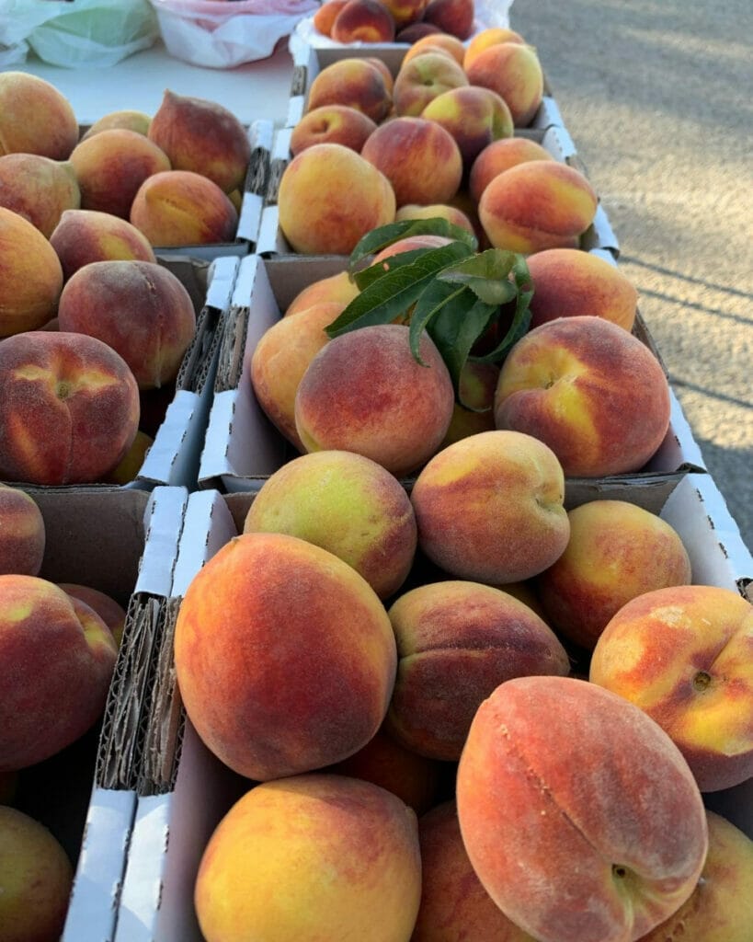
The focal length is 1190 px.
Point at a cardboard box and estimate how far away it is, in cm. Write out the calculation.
Location: (266, 447)
Endpoints: (221, 368), (699, 470)
Span in the image = √((699 - 221)² + (470 - 368)²) = 489 px
Real span ≈ 22.5 cm
Depth = focal length · real span / span in the image = 1190 · 22.5 / 489 = 54.8 cm
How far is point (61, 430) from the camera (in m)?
0.49
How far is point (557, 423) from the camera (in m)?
0.49
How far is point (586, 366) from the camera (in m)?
0.48
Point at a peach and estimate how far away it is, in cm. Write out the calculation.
Location: (286, 667)
Endpoints: (256, 534), (307, 771)
Span in the image = √((307 - 256)² + (771 - 534)²) = 242 px
Real span ≈ 7.6 cm
Depth = focal length · real span / span in the image = 1190 · 7.6 / 242 = 37.4 cm
